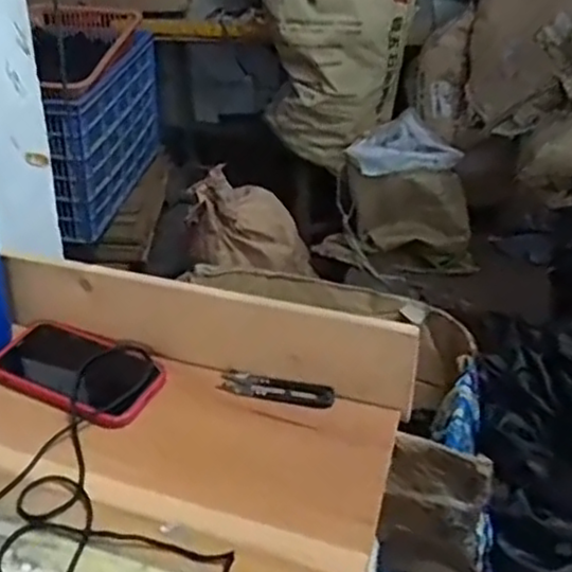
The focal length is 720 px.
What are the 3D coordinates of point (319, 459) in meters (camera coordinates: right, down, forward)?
(0.026, 0.139, 0.596)

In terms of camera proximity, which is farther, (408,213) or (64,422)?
(408,213)

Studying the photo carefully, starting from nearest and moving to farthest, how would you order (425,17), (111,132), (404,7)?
(404,7) < (111,132) < (425,17)

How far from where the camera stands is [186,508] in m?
0.547

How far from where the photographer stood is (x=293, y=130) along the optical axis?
1.901m

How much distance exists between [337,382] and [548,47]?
4.078 feet

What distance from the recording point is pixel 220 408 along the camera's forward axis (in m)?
0.632

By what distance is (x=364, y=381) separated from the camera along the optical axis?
2.053ft

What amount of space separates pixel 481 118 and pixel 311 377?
1419 millimetres

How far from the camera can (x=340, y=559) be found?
0.520m

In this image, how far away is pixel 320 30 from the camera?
1.662 meters

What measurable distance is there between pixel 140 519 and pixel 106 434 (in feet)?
0.285

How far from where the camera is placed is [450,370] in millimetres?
1319

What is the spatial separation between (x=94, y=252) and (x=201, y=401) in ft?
4.387

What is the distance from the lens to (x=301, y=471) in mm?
588

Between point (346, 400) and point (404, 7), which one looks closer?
point (346, 400)

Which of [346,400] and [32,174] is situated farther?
[32,174]

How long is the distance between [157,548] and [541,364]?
0.720 meters

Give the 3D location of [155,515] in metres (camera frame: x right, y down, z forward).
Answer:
(-0.097, 0.169, 0.540)

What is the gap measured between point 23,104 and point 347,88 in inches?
42.51

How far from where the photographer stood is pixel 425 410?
53.94 inches

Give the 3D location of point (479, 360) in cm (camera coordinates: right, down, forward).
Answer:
(31.7, 12.1, 122.4)

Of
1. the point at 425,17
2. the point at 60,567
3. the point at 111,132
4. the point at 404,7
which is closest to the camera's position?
the point at 60,567
